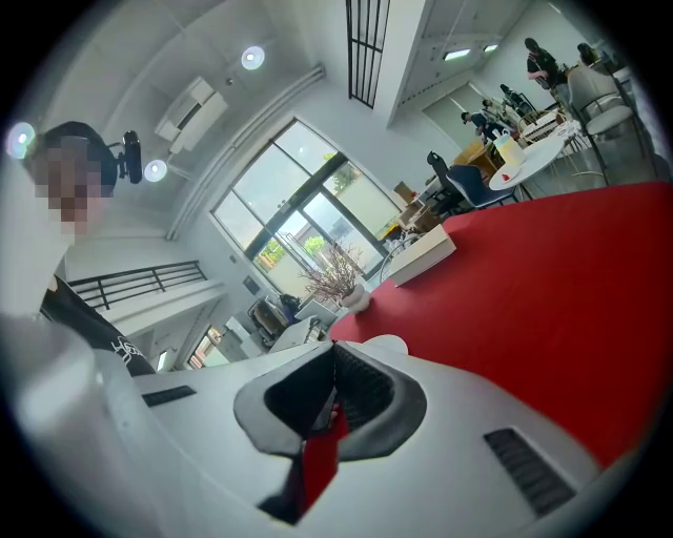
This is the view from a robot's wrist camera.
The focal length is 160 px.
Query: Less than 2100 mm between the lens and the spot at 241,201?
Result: no
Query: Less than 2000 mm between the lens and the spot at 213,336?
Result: no
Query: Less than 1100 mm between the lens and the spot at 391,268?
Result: yes
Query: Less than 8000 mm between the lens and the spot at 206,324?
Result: yes
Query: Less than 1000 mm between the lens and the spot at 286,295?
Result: no
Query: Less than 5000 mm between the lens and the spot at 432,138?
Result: yes
